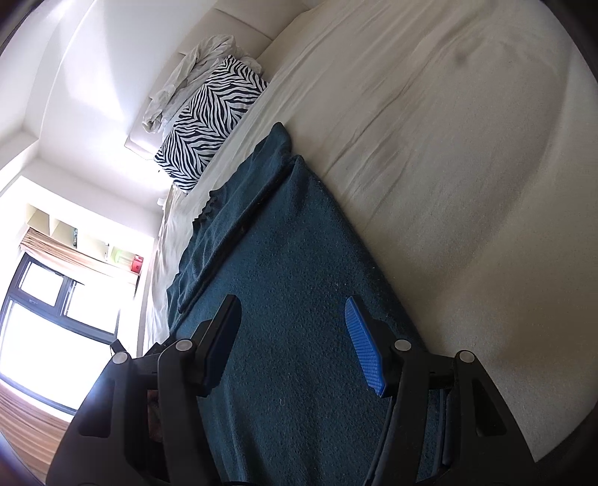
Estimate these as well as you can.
What's the distance to the point at (259,50) from the camera position?
A) 130 centimetres
B) 199 centimetres
A
Relative to the camera, is the point at (105,261) nearer than the point at (375,215)?
A) Yes
B) No
B
Range to the point at (148,151)?
A) 62 centimetres
B) 102 centimetres
C) 168 centimetres
D) 38 centimetres
C
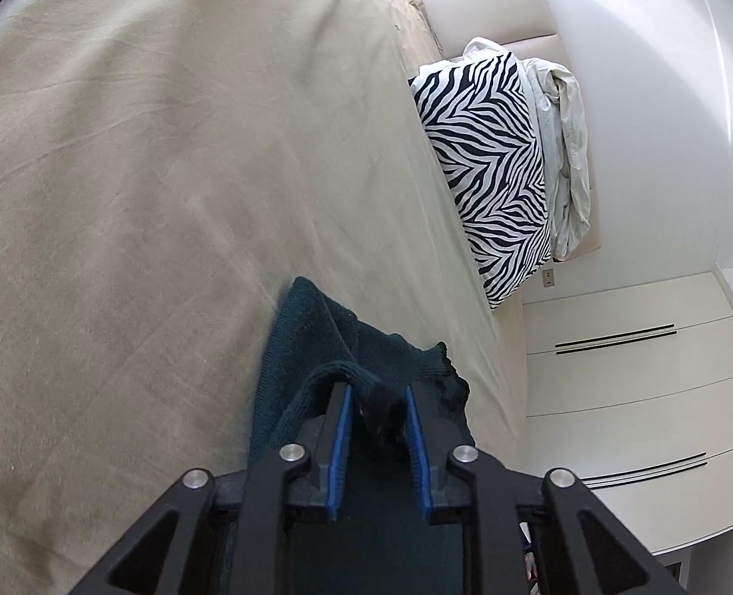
What's the distance to the point at (482,228) from the camera position?
A) 68 centimetres
B) 142 centimetres
A
Relative to the camera, is the point at (619,176) nearer than the point at (270,483)?
A) No
B) Yes
A
Range to the point at (428,47)?
A) 51 centimetres
B) 90 centimetres
C) 29 centimetres
B
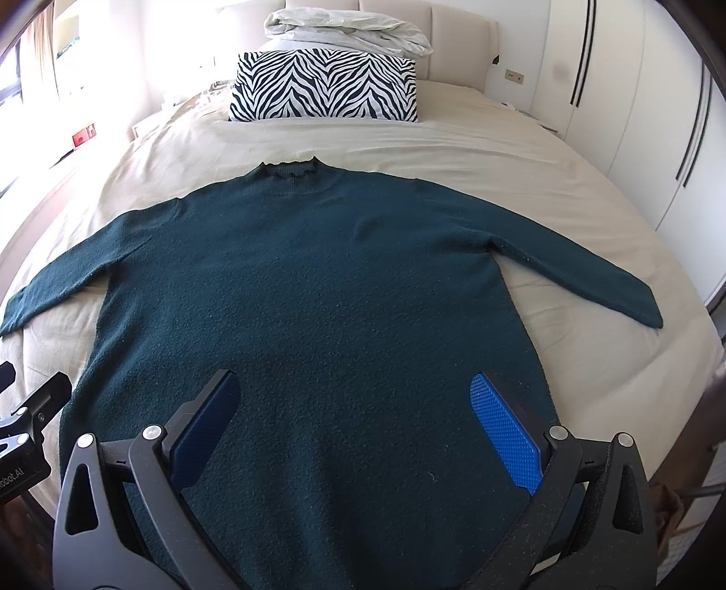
What's the distance to the point at (448,245) from the camera position?
A) 34 centimetres
B) 9 centimetres
C) 17 centimetres
D) 67 centimetres
A
Relative to the camera, is the point at (271,292) nearer than the point at (532,223)?
A) Yes
B) No
A
Range to the point at (253,478)?
A) 9 centimetres
B) 17 centimetres
B
